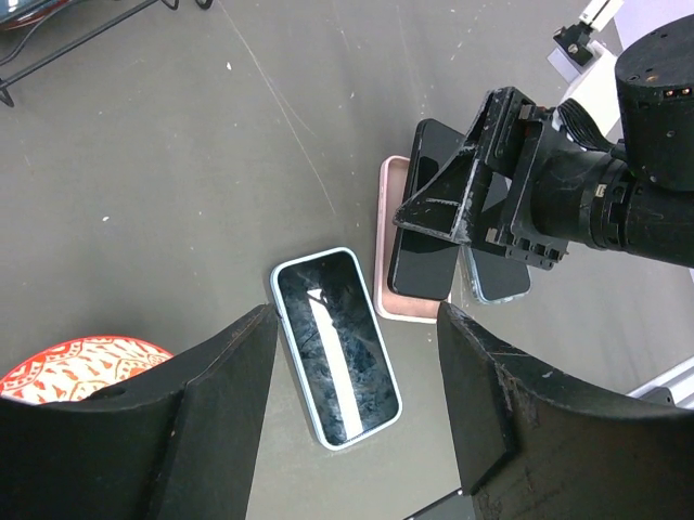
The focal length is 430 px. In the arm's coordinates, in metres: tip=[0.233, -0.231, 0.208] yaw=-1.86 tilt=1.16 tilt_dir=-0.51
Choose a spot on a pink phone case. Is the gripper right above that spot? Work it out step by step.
Pink phone case: at (392, 306)
Spot straight below the gripper: (243, 340)
Offset right in the picture ~ 0.127 m
Offset up in the picture ~ 0.032 m
Picture right, in the arm's axes = (cos(yaw), sin(yaw)) = (cos(-1.86), sin(-1.86)) = (-0.285, -0.958)
Picture up, in the arm's axes = (-sin(yaw), cos(yaw)) = (0.958, -0.285)
Move = offset right * picture right + offset up * picture up = 0.127 * (-0.285, -0.958) + 0.032 * (0.958, -0.285) = (-0.006, -0.131) m
New position = tip + move = (0.233, -0.231) + (-0.006, -0.131) = (0.227, -0.362) m
Length of the move = sqrt((-0.006)**2 + (-0.131)**2) = 0.131 m
Lined up (within 0.02 m)? 0.131 >= 0.02, so no
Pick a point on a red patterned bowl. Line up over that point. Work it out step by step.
Red patterned bowl: at (66, 373)
Spot straight below the gripper: (243, 340)
Offset right in the picture ~ -0.106 m
Offset up in the picture ~ -0.023 m
Picture right, in the arm's axes = (cos(yaw), sin(yaw)) = (cos(-1.86), sin(-1.86)) = (-0.285, -0.958)
Picture up, in the arm's axes = (-sin(yaw), cos(yaw)) = (0.958, -0.285)
Move = offset right * picture right + offset up * picture up = -0.106 * (-0.285, -0.958) + (-0.023) * (0.958, -0.285) = (0.008, 0.108) m
New position = tip + move = (0.233, -0.231) + (0.008, 0.108) = (0.241, -0.123) m
Length of the move = sqrt(0.008**2 + 0.108**2) = 0.108 m
Lined up to begin with (within 0.02 m)? 0.108 >= 0.02, so no
